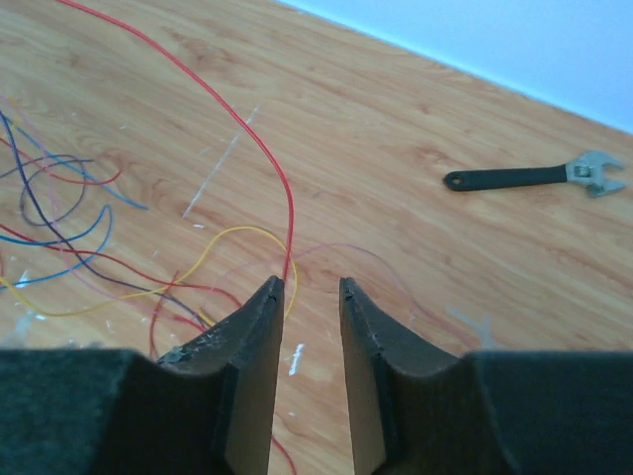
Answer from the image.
How far ahead of the fingertips, in the direction they point, is the small wrench?
[1] 335 mm [2] 499 mm [3] 225 mm
[3]
left or right of the gripper, the small wrench?
[1] left [2] right
[2]
How far is the thin white scrap at x=300, y=346 beyond where the jaws currently end, along the gripper axis?
[1] 53 mm [2] 34 mm [3] 83 mm [4] 128 mm
[1]
